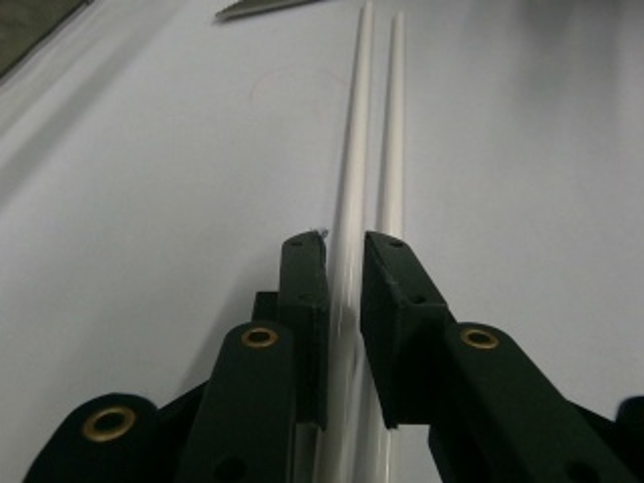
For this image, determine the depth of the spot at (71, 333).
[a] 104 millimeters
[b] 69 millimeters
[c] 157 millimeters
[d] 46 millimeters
a
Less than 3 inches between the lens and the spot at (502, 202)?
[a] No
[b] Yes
a
